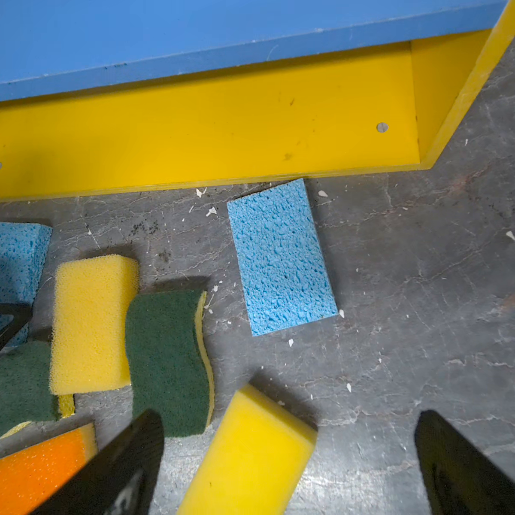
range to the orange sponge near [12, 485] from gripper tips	31.8 cm
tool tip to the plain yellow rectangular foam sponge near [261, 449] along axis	7.1 cm
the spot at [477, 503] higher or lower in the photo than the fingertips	lower
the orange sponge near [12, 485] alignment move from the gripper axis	24.0 cm to the left / 19.2 cm down
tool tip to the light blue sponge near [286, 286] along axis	15.1 cm
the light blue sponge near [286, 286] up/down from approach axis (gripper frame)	4.6 cm down
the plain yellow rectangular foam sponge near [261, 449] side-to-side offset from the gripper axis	1.9 cm to the left
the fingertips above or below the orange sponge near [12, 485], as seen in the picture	above
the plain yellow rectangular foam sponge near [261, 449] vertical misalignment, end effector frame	12.9 cm down
